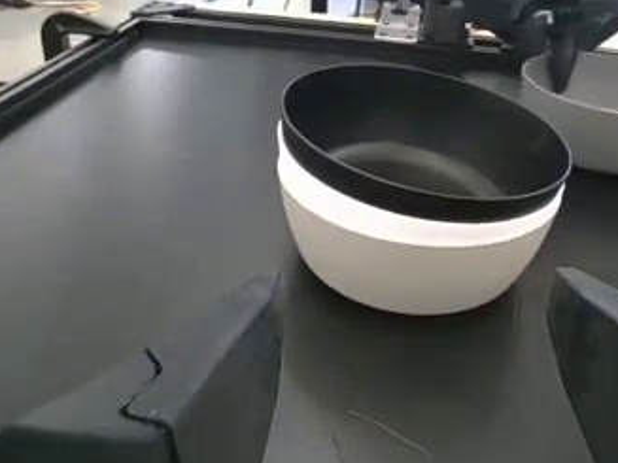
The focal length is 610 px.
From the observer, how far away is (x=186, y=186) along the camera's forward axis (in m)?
0.453

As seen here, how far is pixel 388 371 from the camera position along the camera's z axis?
0.993ft

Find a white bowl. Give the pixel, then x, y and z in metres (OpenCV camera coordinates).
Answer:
(405, 235), at (0.046, 0.002, 0.287)

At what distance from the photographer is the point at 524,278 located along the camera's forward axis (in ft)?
1.191

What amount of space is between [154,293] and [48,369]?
6.7 centimetres

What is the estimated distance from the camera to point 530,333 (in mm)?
324

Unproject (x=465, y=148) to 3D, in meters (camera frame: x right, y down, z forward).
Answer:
(0.106, -0.056, 0.403)

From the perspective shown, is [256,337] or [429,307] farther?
[429,307]

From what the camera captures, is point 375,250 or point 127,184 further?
point 127,184

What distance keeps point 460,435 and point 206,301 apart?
0.153m

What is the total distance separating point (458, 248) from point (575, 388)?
0.644 feet

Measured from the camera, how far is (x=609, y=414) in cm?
8.4

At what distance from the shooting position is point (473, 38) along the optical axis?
712mm

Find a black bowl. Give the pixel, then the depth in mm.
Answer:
(414, 142), 417 mm

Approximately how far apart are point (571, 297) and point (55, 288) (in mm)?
319

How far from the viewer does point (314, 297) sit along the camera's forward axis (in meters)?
0.349

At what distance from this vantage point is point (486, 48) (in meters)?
0.698

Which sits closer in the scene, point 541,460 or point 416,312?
point 541,460

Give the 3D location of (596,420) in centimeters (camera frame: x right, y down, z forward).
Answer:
(4.2, 2.8, 8.8)
